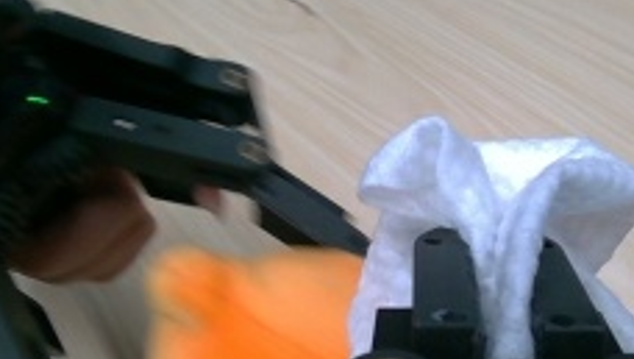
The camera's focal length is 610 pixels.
(1) what's the real distance point column 424, row 87 to the white wipe near column 499, row 210
(in mm) Digits only.
Solution: 267
(2) How far back from the lens is the white wipe near column 499, row 210? (in mm) Digits only.
Solution: 92
(3) Along the viewing direction, how far away is point column 424, row 87? (in mm) Digits only.
Solution: 350
(4) What is the Euclidean distance between point column 485, row 196 and point column 43, row 299? (in mm) Digits only.
Solution: 258
(5) For point column 212, row 12 and point column 129, row 134, how much farther from the camera is the first? (in mm) Digits only.
Solution: 285
